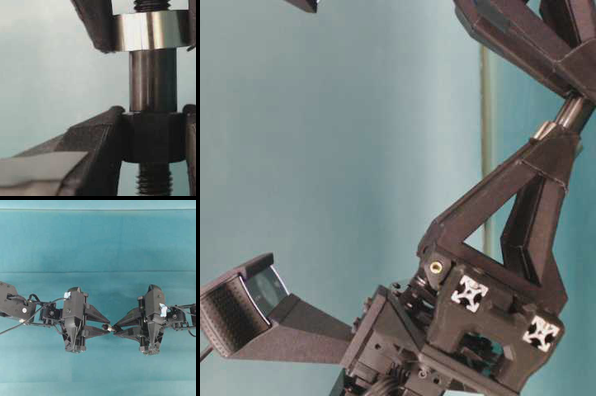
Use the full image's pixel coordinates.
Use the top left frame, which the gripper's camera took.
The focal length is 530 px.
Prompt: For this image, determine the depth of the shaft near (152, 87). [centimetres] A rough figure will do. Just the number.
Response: 16

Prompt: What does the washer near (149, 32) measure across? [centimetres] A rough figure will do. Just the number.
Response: 1

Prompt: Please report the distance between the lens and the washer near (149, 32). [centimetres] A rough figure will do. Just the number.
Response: 16

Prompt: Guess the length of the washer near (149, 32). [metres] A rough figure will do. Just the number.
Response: 0.02

